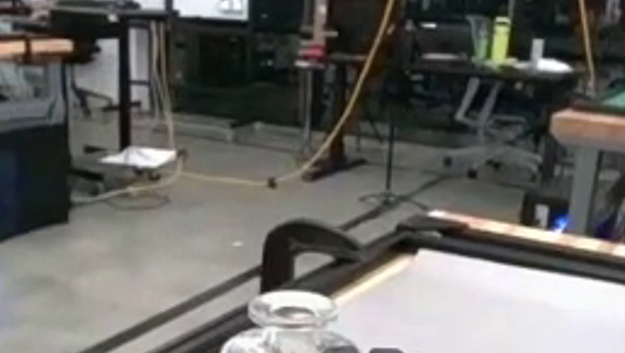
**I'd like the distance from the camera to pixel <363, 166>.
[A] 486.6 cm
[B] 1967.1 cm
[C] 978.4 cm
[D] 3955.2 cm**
[A]

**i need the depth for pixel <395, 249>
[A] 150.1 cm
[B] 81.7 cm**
[B]

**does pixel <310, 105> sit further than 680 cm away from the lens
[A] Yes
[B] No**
[B]

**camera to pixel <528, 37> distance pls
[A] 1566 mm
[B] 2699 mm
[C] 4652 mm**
[C]

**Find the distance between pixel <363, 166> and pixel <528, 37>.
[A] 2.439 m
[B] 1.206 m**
[B]

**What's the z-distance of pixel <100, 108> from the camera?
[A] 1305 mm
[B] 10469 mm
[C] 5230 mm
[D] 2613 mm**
[C]

